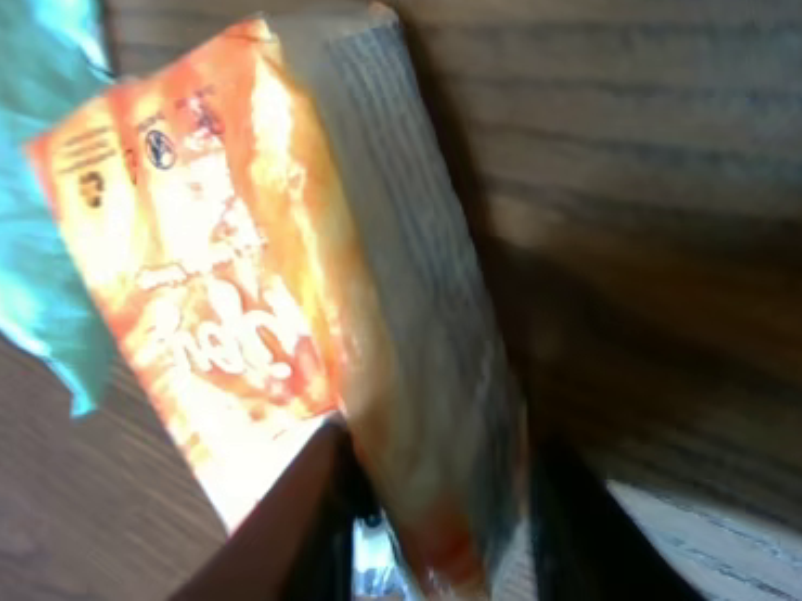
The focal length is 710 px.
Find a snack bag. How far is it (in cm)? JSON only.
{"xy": [243, 176], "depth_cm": 7.6}
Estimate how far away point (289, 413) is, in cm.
8.8
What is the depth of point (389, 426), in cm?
7.7
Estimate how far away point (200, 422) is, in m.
0.096
